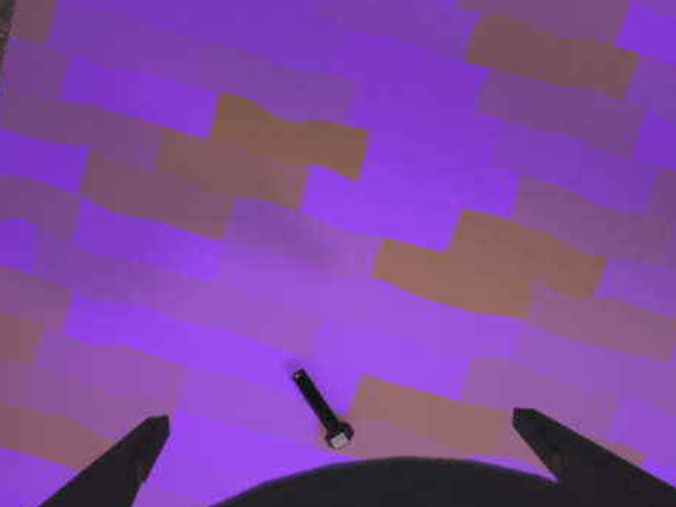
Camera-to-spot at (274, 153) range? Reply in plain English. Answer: Around 23.7 cm.
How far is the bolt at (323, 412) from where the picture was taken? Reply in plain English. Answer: It's 23.8 cm away.
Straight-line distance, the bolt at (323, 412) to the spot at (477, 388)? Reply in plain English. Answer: Around 7.6 cm.
